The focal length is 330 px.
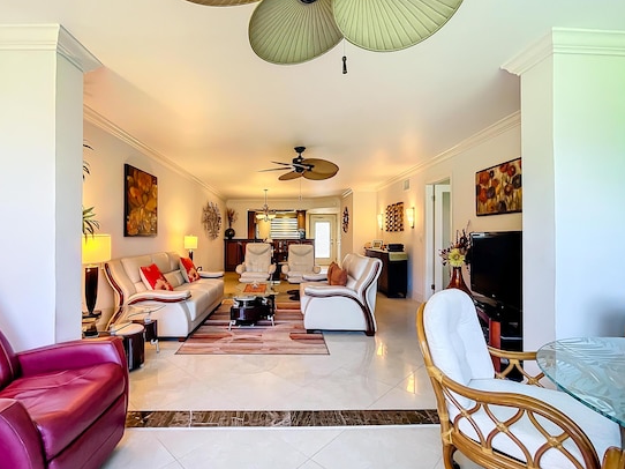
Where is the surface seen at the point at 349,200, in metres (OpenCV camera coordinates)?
(1.05, -0.97, 9.17)

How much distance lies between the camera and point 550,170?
2.11 metres

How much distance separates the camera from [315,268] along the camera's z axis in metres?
6.98

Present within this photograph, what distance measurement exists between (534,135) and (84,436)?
3065 mm

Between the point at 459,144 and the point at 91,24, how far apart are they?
4.17 metres

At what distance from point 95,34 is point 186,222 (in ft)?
15.5

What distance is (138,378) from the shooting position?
8.87 ft

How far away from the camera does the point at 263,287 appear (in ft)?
16.1

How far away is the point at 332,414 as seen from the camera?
220 cm

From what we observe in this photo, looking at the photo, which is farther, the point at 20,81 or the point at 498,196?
the point at 498,196

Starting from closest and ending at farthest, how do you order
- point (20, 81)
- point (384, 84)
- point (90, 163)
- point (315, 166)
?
point (20, 81)
point (384, 84)
point (90, 163)
point (315, 166)

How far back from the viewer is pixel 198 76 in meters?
2.49

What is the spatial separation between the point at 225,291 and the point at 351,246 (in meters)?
3.72

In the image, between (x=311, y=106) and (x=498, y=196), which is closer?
(x=311, y=106)

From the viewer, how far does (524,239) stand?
2365mm

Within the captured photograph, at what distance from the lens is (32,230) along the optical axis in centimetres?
201

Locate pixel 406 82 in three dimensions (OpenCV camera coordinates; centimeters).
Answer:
(76, -123, 263)

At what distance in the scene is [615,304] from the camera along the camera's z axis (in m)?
2.13

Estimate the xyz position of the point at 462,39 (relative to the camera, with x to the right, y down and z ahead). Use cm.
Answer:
(95, -124, 207)

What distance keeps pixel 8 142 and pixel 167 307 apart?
2.18 metres

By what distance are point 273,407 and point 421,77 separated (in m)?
2.69

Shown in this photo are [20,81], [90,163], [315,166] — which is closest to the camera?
[20,81]

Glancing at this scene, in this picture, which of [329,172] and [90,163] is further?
[329,172]
